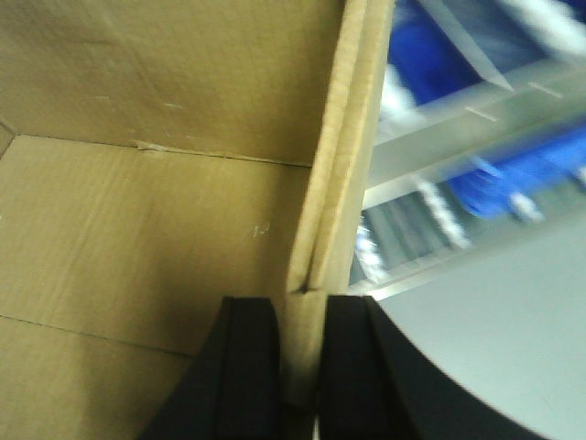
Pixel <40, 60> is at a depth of 289 mm.
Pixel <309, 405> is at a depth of 96 mm.
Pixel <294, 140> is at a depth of 315 mm.
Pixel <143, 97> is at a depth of 305 mm.
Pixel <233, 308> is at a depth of 103 mm.
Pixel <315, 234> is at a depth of 107 mm.
